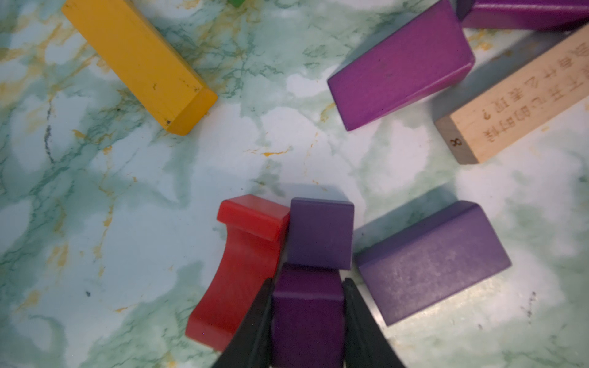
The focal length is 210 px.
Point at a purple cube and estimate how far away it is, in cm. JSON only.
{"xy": [444, 253], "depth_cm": 9.3}
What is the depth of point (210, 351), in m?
0.117
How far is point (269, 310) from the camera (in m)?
0.078
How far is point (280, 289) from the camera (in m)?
0.079
